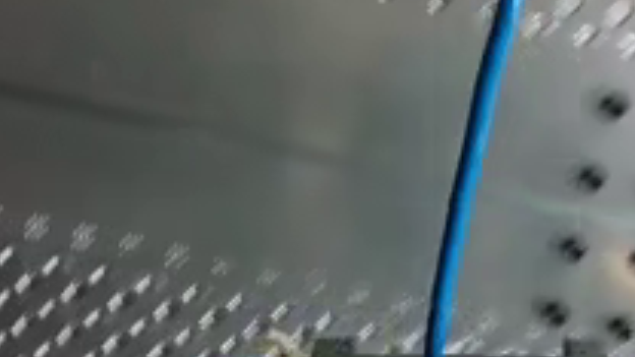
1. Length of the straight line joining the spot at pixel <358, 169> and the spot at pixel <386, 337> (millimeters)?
I'd say 76 mm.
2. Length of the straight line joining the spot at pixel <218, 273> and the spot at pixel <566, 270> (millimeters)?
I'd say 150 mm.
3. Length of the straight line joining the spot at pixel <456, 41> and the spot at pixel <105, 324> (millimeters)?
I'd say 197 mm.
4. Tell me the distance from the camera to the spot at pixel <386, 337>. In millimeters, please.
400 mm or so.
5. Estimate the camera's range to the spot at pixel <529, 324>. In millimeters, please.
Maybe 388 mm.
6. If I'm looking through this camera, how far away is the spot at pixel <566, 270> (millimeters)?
The camera is 380 mm from the spot at pixel <566, 270>.
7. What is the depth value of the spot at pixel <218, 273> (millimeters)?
It's 406 mm away.
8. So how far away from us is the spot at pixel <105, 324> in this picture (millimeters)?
419 mm or so.
